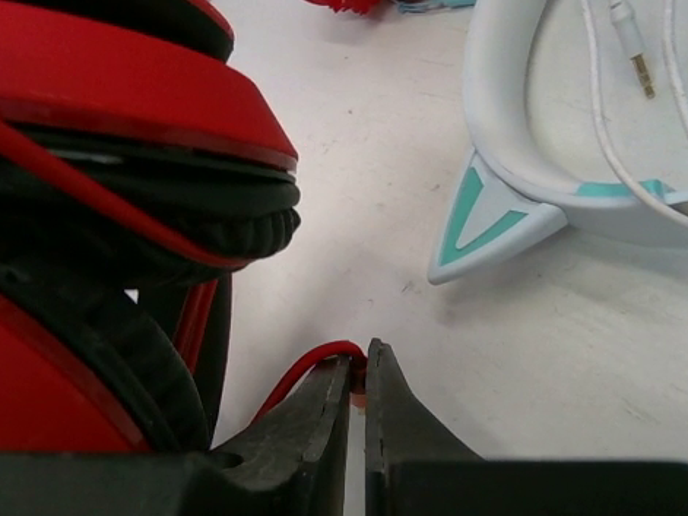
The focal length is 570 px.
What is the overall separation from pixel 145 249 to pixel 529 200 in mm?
122

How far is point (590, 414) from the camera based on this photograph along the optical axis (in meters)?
0.156

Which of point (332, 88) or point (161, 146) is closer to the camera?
point (161, 146)

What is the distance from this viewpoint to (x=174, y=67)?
0.079m

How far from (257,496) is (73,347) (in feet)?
0.143

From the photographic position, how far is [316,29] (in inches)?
15.24

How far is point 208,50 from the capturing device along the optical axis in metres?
0.096

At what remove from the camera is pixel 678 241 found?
14.8 centimetres

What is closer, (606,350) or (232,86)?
(232,86)

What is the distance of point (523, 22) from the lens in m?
0.225

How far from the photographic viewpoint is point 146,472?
3.5 cm

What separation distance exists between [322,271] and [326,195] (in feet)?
0.150

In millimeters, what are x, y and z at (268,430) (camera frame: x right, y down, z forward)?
(-12, 26, 87)

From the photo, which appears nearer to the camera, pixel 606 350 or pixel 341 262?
pixel 606 350

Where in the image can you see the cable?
(301,369)

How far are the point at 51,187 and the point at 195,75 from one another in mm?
25

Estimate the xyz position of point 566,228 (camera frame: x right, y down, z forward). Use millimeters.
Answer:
(74, -10, 187)

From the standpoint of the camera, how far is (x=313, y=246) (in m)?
0.288
